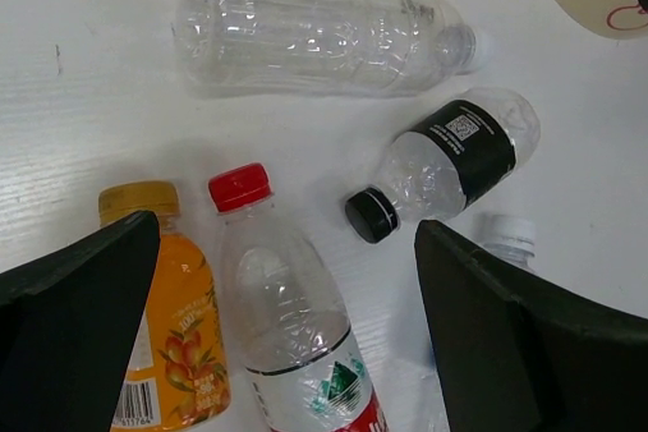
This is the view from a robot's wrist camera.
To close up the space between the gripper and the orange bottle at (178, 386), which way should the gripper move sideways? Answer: Left
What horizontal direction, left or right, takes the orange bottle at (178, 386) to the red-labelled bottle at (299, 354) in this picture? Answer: Right
